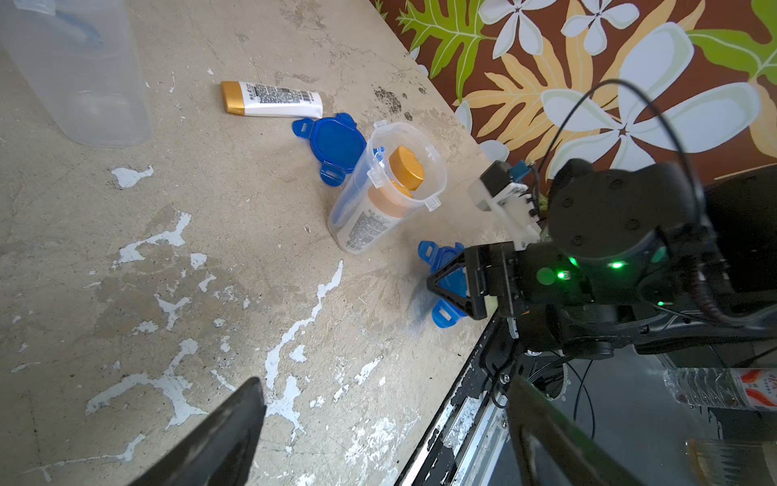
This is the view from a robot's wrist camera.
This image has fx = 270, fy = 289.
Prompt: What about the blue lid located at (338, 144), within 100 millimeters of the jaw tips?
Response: no

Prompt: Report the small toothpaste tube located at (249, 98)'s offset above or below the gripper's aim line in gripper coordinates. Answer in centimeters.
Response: 8.2 centimeters up

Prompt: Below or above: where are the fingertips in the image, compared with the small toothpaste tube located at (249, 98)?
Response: below

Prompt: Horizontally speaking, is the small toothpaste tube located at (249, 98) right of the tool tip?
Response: no

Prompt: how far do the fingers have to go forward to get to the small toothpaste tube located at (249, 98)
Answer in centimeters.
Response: about 30.0 centimeters

